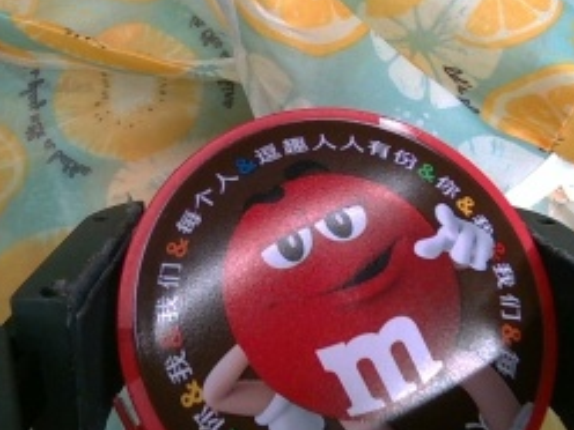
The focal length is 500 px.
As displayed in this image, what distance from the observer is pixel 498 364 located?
0.065 meters

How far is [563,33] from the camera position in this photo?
5.08 inches

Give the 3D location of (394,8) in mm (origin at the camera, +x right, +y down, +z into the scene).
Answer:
(30, -59, 141)

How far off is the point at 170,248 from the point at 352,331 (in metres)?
0.026

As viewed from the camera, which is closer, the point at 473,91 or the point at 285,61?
the point at 285,61

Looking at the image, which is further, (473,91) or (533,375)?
(473,91)

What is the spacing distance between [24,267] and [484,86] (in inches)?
5.46

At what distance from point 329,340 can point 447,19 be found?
4.21 inches

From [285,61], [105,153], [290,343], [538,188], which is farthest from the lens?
[105,153]

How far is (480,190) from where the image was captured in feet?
0.240

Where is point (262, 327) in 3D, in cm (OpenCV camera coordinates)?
(-0.3, 1.4, 6.2)

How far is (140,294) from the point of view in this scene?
0.064 m

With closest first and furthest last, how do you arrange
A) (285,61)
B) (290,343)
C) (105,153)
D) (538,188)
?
(290,343)
(285,61)
(538,188)
(105,153)

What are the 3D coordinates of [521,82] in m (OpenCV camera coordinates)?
(0.062, -0.035, 0.133)

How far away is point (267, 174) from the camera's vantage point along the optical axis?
70mm

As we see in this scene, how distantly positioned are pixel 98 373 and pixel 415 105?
0.090 m

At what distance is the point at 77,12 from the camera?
159 millimetres

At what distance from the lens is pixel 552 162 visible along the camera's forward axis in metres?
0.129

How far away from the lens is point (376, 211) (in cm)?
6.9

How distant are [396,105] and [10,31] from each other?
101mm

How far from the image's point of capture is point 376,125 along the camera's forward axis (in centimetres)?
7.4

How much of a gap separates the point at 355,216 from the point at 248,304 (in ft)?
0.061
